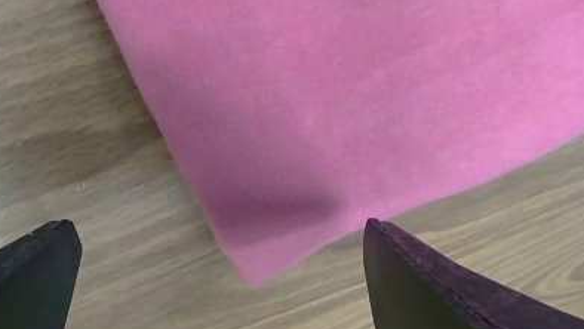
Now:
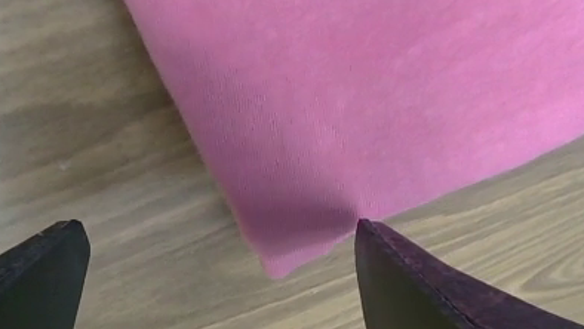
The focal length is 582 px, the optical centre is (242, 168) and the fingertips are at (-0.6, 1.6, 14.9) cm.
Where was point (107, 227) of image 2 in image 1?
[120, 244]
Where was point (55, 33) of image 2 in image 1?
[74, 65]
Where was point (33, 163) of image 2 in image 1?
[52, 185]
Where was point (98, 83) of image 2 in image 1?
[113, 111]
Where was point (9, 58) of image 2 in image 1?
[30, 89]
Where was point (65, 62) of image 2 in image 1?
[82, 92]
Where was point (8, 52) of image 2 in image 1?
[29, 83]
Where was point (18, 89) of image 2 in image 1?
[38, 117]
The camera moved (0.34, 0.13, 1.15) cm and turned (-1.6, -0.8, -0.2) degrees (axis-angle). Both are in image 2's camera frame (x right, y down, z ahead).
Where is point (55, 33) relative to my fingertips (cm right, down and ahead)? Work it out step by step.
Match in image 1: (74, 65)
Lens distortion: small
Without the rotation = (74, 65) rotated by (1.6, 0.8, 0.2) degrees = (82, 48)
Parallax in x = 82 − 55 = 27 px
Pixels from centre = 82 − 242 = -160 px
Depth = (focal length × move right − pixels from centre × move ahead) ÷ parallax = (582 × 0.34 − (-160) × 1.15) ÷ 27 = (197.88 − (-184)) ÷ 27 = 381.88 ÷ 27 = 14.1 cm
Right of the camera = (x − centre x) × depth ÷ focal length = (55 − 242) × 14.1 ÷ 582 = -4.5 cm
Down from the camera = (y − centre y) × depth ÷ focal length = (33 − 168) × 14.1 ÷ 582 = -3.3 cm
Offset = (right, down, depth) − fingertips = (-4.5, -3.3, 14.1) − (-0.6, 1.6, 14.9) = (-3.9, -4.9, -0.8) cm
Between the fingers? no
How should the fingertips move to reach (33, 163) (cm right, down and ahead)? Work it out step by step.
Match in image 1: (52, 185)
Lens distortion: small
Without the rotation = (52, 185) rotated by (1.6, 0.8, 0.2) degrees = (61, 168)
Parallax in x = 61 − 33 = 28 px
Pixels from centre = 61 − 242 = -181 px
Depth = (focal length × move right − pixels from centre × move ahead) ÷ parallax = (582 × 0.34 − (-181) × 1.15) ÷ 28 = (197.88 − (-208.15)) ÷ 28 = 406.03 ÷ 28 = 14.5 cm
Right of the camera = (x − centre x) × depth ÷ focal length = (33 − 242) × 14.5 ÷ 582 = -5.2 cm
Down from the camera = (y − centre y) × depth ÷ focal length = (163 − 168) × 14.5 ÷ 582 = -0.1 cm
Offset = (right, down, depth) − fingertips = (-5.2, -0.1, 14.5) − (-0.6, 1.6, 14.9) = (-4.6, -1.7, -0.4) cm
Between the fingers? maybe
